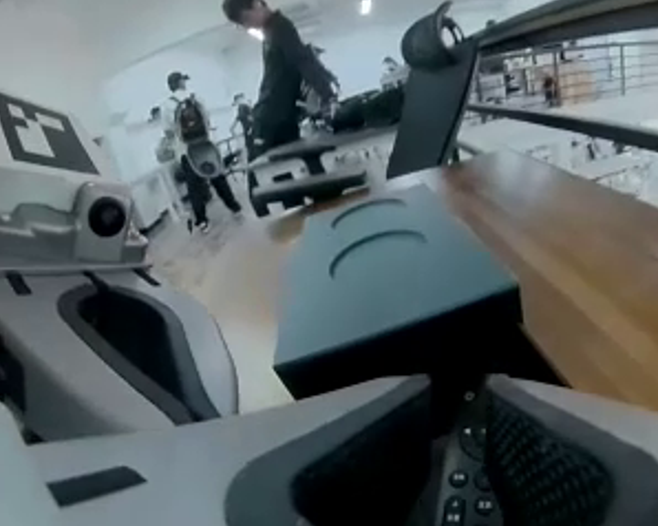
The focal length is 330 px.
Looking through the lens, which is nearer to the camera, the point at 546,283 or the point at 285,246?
the point at 546,283

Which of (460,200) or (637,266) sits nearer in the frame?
(637,266)

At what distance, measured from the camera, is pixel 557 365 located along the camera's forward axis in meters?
0.189

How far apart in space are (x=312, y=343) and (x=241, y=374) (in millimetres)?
156

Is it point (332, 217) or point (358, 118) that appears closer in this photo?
point (332, 217)

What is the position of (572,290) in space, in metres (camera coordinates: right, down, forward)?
(0.200, 0.030, 0.232)

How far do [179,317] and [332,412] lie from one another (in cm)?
9.8

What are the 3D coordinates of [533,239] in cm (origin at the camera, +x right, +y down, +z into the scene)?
(21.8, -2.1, 31.6)

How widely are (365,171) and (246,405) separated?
0.537 metres

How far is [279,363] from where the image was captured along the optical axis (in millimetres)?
194

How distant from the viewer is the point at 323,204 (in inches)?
26.81

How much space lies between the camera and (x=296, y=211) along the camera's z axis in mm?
707

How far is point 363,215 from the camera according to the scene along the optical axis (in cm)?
34.7

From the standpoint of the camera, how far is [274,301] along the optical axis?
415 millimetres

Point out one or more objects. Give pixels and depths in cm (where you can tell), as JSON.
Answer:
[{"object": "container", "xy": [389, 270], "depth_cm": 23.8}, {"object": "black remote", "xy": [455, 524]}]

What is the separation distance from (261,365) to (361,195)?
422 millimetres

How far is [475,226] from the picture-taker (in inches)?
15.33

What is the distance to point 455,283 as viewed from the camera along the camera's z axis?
19.4 cm
